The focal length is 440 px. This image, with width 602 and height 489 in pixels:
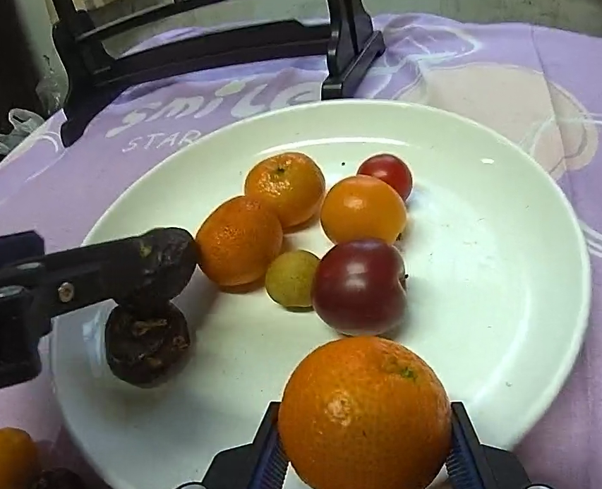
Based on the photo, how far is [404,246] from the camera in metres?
0.21

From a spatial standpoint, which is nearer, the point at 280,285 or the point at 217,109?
the point at 280,285

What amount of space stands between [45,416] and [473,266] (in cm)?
23.7

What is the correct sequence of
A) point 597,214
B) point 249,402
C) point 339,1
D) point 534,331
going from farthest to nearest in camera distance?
point 339,1 > point 597,214 > point 249,402 > point 534,331

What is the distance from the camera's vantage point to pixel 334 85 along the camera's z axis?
33.4 cm

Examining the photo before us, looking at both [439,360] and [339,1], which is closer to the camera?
[439,360]

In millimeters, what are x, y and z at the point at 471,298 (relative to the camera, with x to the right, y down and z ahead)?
(74, 23, 178)

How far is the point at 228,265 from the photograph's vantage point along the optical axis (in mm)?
197

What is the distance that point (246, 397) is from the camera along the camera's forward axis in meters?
0.17

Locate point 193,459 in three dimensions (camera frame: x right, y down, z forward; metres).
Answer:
(-0.044, 0.081, 0.151)

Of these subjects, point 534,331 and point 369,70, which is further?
point 369,70

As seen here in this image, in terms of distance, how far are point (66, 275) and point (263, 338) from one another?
91 mm

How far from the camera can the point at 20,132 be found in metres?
1.02

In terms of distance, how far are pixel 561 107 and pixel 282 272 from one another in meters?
0.23

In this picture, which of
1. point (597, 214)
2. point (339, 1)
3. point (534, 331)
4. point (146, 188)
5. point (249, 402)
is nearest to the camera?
point (534, 331)

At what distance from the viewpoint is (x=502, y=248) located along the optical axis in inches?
7.47

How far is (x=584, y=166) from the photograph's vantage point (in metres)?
0.22

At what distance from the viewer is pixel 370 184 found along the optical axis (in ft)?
0.65

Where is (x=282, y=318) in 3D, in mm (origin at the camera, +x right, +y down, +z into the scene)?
(-9, 34, 198)

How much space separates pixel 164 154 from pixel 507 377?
304 mm

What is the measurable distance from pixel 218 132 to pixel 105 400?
0.18m

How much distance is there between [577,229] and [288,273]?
0.419 ft

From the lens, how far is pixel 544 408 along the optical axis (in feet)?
0.36
